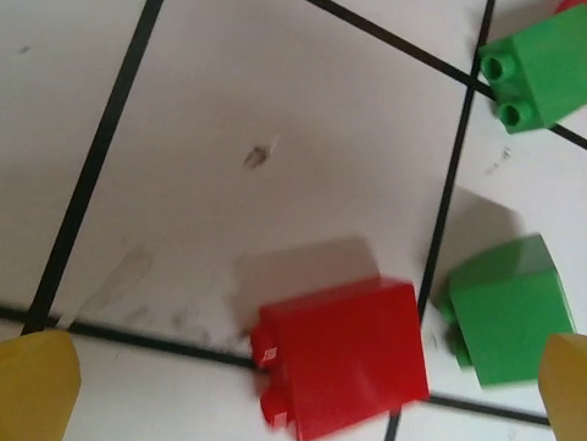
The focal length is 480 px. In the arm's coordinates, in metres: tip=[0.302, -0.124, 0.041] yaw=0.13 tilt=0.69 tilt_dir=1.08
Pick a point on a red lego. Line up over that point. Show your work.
Red lego: pixel (341, 348)
Spot straight below the gripper: (265, 332)
Gap right in the picture: about 0.018 m
Gap up in the picture: about -0.004 m
Picture right, in the arm's axes = (cos(yaw), sin(yaw)) = (cos(0.13), sin(0.13)) = (0.992, 0.130)
Picture up, in the arm's axes = (-sin(yaw), cos(yaw)) = (-0.130, 0.992)
Move = gap right * picture right + gap up * picture up = 0.018 * (0.992, 0.130) + (-0.004) * (-0.130, 0.992) = (0.018, -0.002) m
Target = tip + move = (0.302, -0.124) + (0.018, -0.002) = (0.320, -0.126) m
Distance to move = sqrt(0.018^2 + (-0.002)^2) = 0.018 m
Lined up before moving (within 0.02 m)? 0.018 < 0.02, so yes
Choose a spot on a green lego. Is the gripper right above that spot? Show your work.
Green lego: pixel (546, 69)
Spot straight below the gripper: (265, 332)
Gap right in the picture: about 0.091 m
Gap up in the picture: about 0.074 m
Picture right, in the arm's axes = (cos(yaw), sin(yaw)) = (cos(0.13), sin(0.13)) = (0.992, 0.130)
Picture up, in the arm's axes = (-sin(yaw), cos(yaw)) = (-0.130, 0.992)
Move = gap right * picture right + gap up * picture up = 0.091 * (0.992, 0.130) + 0.074 * (-0.130, 0.992) = (0.081, 0.085) m
Target = tip + move = (0.302, -0.124) + (0.081, 0.085) = (0.383, -0.039) m
Distance to move = sqrt(0.081^2 + 0.085^2) = 0.117 m
Lined up (within 0.02 m)? 0.117 >= 0.02, so no
